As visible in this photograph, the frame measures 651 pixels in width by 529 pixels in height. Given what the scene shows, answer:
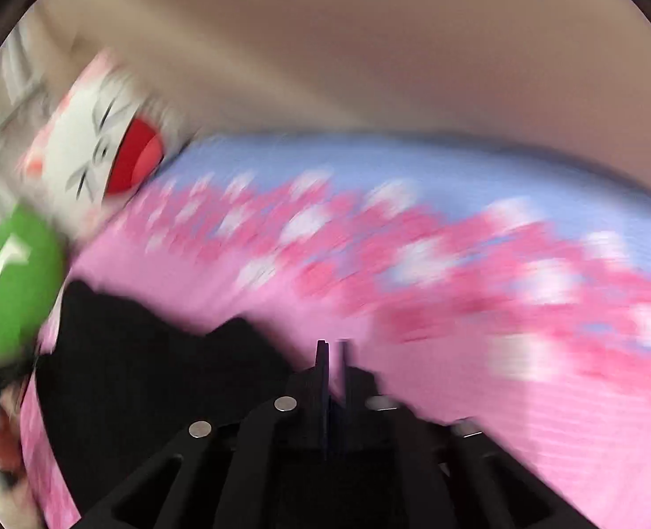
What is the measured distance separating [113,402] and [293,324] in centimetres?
14.6

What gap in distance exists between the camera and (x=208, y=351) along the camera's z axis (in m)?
0.156

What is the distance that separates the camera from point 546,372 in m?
0.108

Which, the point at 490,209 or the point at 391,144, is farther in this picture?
the point at 391,144

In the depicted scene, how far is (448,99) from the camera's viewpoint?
0.163 meters

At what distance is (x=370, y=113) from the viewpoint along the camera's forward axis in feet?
0.755

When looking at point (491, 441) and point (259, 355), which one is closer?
point (491, 441)

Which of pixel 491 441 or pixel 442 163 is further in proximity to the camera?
pixel 442 163

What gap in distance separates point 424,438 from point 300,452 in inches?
1.32

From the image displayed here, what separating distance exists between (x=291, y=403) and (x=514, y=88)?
8.22 inches

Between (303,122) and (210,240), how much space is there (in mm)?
169

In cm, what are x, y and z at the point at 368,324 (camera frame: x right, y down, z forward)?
(2.7, 3.7, 16.5)

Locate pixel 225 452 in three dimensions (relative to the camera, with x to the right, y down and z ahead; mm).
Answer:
(-29, 52, 60)

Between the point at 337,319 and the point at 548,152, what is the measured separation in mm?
217

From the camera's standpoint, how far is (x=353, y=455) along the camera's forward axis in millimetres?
60

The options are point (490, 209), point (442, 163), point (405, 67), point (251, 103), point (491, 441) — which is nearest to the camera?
point (491, 441)

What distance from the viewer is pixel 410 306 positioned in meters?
0.164

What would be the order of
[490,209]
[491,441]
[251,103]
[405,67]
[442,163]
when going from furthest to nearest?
[251,103] > [442,163] > [490,209] > [405,67] > [491,441]

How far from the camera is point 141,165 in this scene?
0.429 metres

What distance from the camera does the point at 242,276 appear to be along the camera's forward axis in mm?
226

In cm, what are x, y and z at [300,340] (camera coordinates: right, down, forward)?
(-1.7, 4.9, 17.2)

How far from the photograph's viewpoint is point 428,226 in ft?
0.653

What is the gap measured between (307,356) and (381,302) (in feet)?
0.190
